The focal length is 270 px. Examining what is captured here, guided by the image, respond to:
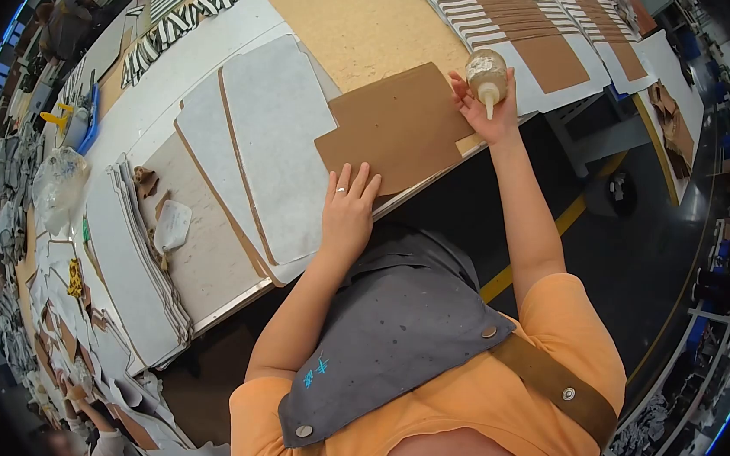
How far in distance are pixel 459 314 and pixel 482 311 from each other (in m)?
0.02

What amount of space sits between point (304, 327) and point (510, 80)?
455 mm

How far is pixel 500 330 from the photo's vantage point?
20.0 cm

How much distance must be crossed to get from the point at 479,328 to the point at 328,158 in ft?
1.07

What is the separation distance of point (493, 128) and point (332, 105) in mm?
263

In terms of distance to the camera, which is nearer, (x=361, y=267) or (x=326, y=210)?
(x=326, y=210)

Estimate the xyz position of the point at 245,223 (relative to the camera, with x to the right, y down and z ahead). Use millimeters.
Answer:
(-200, -6, 416)

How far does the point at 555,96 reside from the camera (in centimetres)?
39.4

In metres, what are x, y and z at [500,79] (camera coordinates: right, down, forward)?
(0.185, -0.203, 0.290)

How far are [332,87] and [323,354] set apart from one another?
0.41 m

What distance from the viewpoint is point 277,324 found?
33.0cm

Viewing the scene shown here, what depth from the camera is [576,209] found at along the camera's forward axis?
1.04m

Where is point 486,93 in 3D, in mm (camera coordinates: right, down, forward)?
(161, -178, 295)

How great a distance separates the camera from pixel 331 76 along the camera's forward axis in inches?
16.28

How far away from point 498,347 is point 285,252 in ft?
1.08

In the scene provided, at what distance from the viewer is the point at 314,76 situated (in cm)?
41.3

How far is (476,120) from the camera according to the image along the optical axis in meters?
0.36

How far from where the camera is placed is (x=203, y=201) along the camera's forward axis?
42.4 centimetres

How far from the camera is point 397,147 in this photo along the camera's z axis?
407mm
